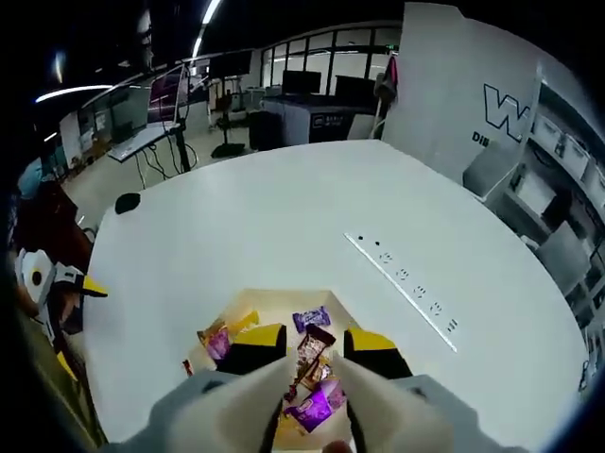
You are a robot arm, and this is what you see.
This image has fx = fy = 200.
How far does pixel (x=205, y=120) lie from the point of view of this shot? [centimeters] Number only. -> 318.1
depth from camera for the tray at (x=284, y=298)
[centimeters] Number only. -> 24.2
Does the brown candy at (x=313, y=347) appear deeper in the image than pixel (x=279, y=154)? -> No.
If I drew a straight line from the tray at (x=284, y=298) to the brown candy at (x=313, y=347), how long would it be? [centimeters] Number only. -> 7.3
